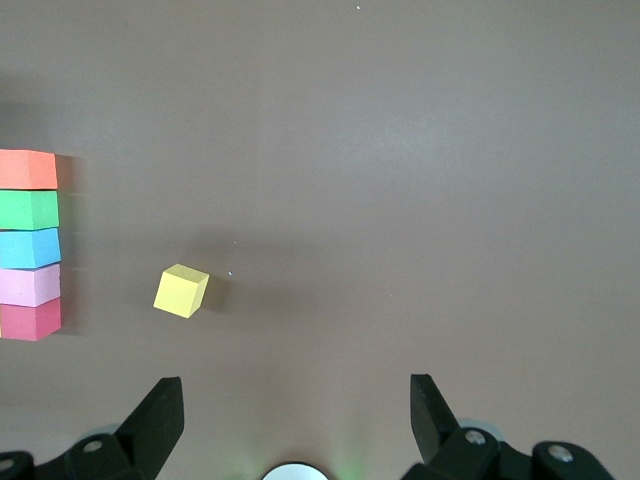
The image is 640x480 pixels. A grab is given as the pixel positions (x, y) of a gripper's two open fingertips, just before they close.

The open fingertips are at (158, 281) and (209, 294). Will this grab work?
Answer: Yes

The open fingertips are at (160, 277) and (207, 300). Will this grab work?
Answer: Yes

